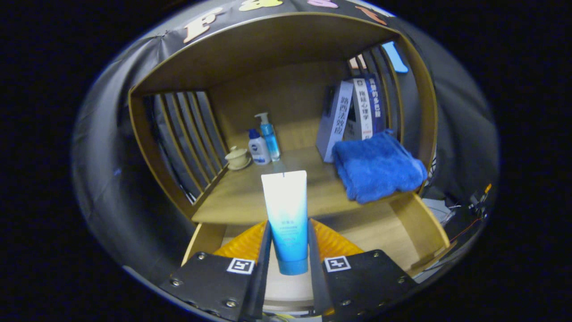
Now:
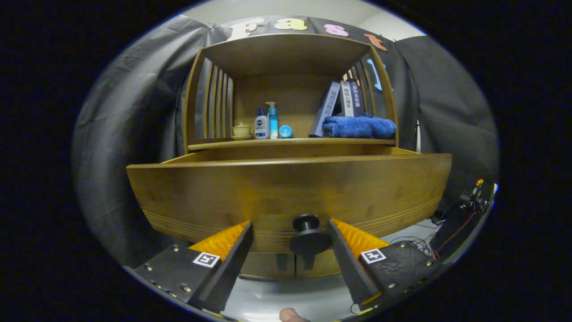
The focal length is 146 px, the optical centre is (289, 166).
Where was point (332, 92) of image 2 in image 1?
[342, 100]
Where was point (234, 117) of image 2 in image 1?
[224, 137]
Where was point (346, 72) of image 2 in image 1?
[356, 57]
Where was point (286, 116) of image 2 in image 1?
[284, 125]
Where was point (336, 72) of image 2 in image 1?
[340, 56]
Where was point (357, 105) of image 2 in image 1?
[377, 115]
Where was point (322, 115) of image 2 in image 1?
[331, 134]
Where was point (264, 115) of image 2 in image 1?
[258, 137]
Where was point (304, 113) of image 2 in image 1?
[307, 117]
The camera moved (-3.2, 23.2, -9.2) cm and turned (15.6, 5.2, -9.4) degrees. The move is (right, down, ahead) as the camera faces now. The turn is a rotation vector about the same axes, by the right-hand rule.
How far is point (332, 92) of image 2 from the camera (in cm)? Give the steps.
In image 1: (342, 100)
Lens distortion: too large to triangulate
Depth: about 44.7 cm
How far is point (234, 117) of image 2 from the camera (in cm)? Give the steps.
In image 1: (224, 137)
Lens distortion: too large to triangulate
Depth: about 62.8 cm
